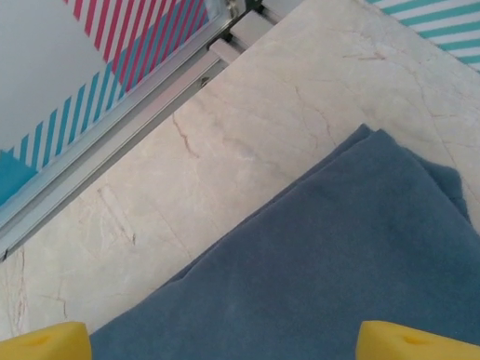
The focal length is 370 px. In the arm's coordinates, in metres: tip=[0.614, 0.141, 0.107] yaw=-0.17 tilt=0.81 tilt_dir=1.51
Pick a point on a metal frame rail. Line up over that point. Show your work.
Metal frame rail: pixel (114, 138)
Where the gripper would land: (241, 339)
Gap right in the picture ≈ -0.081 m
Gap up in the picture ≈ 0.123 m
Picture right, in the arm's axes = (cos(yaw), sin(yaw)) = (cos(-0.17), sin(-0.17)) = (0.986, -0.169)
Picture up, in the arm's axes = (-sin(yaw), cos(yaw)) = (0.169, 0.986)
Move = gap right · picture right + gap up · picture up = -0.081 · (0.986, -0.169) + 0.123 · (0.169, 0.986) = (-0.059, 0.135) m
Target = tip + move = (0.614, 0.141) + (-0.059, 0.135) = (0.555, 0.276) m
Length of the move = √((-0.059)² + 0.135²) = 0.147 m
Lined up to begin with (within 0.02 m)? 0.147 ≥ 0.02, so no
